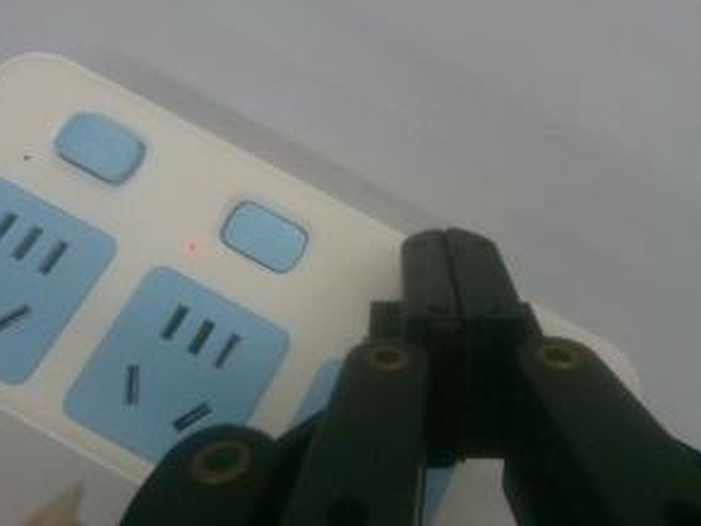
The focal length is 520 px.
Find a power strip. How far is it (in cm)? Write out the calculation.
Location: (138, 282)
Opposite edges: (46, 432), (203, 132)
Apparent size = √((203 − 46)² + (432 − 132)²) = 339 px
True size ≈ 7.0 cm
Depth = focal length × true size / apparent size = 520 × 7.0 / 339 = 10.7 cm
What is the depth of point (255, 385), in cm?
10.8
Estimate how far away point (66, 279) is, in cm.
10.9
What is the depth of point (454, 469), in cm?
8.6
